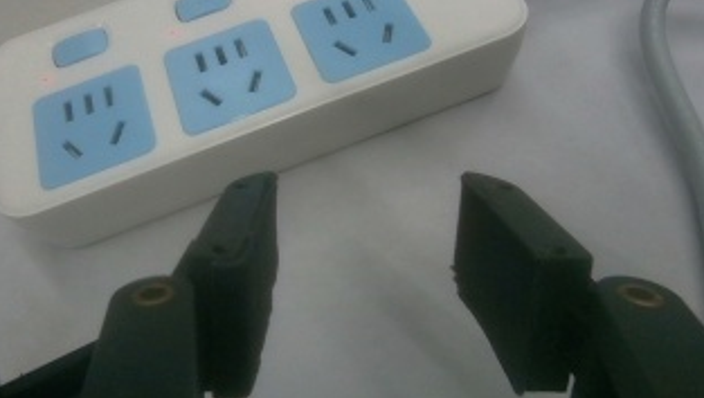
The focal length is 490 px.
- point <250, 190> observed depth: 3.6 in.
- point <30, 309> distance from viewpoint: 5.8 in.
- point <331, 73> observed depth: 5.5 in.
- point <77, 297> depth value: 5.8 in.
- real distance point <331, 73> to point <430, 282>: 2.6 in.
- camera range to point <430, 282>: 5.7 in.
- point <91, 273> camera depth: 5.9 in.
